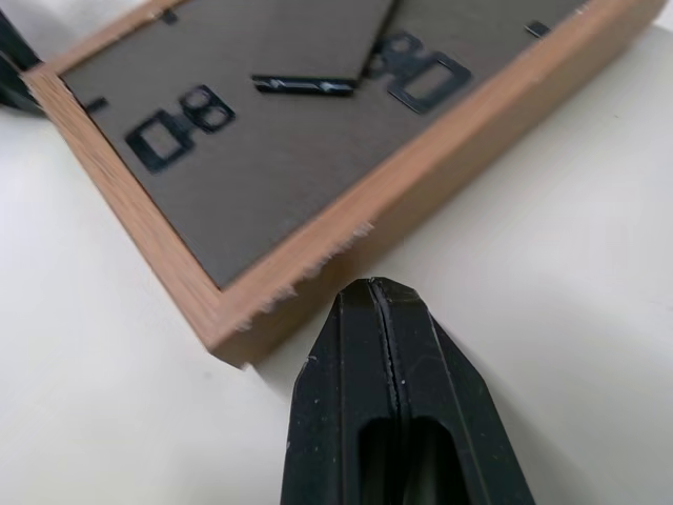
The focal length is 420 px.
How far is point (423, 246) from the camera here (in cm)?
11.7

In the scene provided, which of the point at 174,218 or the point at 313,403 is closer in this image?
the point at 313,403

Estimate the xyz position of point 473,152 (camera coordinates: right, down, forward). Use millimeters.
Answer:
(37, -26, 108)

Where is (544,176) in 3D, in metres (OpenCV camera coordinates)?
(0.063, -0.022, 0.122)

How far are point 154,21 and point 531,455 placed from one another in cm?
17.4

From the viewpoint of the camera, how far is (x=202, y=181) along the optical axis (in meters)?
0.107

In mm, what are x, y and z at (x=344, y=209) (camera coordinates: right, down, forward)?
(3, -10, 95)

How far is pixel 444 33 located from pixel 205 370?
11.5cm

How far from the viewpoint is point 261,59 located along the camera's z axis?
0.402 ft

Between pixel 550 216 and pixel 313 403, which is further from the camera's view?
pixel 550 216

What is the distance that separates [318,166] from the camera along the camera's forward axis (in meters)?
0.103

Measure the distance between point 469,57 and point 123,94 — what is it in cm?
10.4

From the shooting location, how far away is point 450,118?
0.103 meters

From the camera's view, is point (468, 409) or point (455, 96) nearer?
point (468, 409)

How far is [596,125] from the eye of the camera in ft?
0.416

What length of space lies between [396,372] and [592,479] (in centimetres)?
6.0

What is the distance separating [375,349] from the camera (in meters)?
0.066

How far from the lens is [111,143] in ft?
0.391

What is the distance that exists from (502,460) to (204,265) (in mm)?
69

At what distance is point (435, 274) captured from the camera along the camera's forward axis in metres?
0.112

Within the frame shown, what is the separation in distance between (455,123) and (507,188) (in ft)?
0.103
